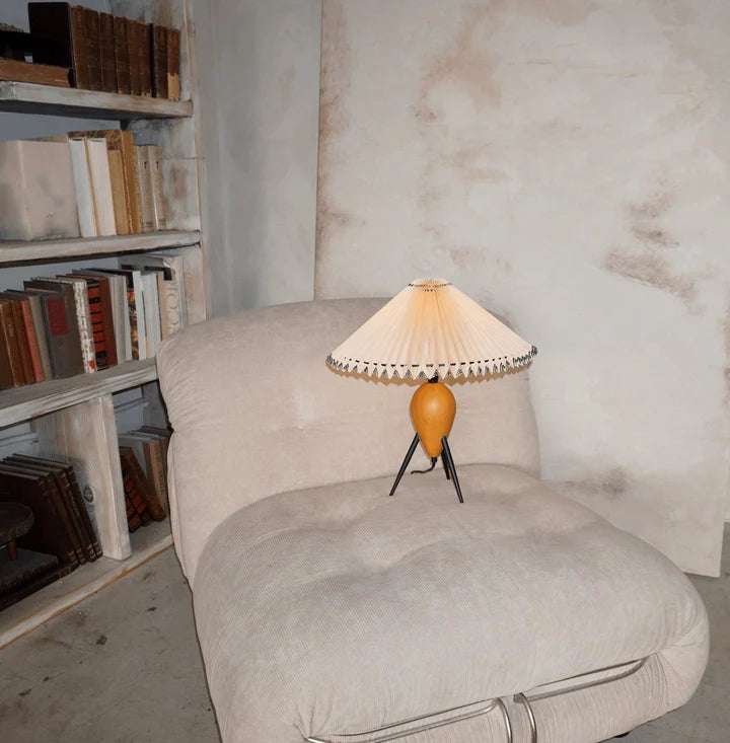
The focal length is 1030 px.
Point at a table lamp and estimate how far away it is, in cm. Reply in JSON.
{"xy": [432, 356], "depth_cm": 191.2}
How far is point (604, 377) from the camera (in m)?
2.453
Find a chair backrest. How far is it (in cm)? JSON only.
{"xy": [303, 415], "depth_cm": 215.0}
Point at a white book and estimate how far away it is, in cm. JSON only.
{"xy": [82, 188], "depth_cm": 242.7}
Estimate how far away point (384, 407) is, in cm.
219.4
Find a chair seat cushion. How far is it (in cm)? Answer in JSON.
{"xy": [429, 607], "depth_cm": 170.0}
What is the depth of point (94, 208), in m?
2.455
